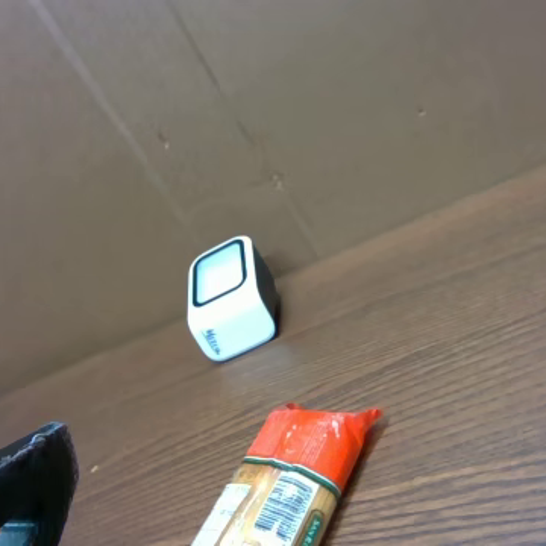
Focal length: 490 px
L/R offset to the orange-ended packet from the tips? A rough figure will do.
left 2 centimetres
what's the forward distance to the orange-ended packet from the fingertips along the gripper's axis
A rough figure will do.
approx. 14 centimetres
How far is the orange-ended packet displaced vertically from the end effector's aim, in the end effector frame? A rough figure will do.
down 18 centimetres
